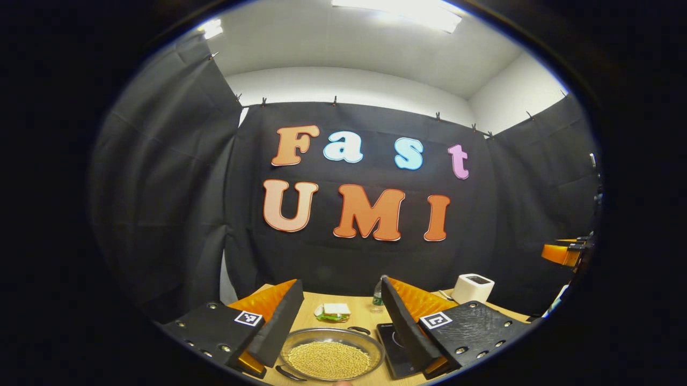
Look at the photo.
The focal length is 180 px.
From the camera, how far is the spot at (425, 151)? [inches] 36.1 inches
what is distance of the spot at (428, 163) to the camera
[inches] 35.5 inches
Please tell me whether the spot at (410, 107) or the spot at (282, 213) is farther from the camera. The spot at (410, 107)
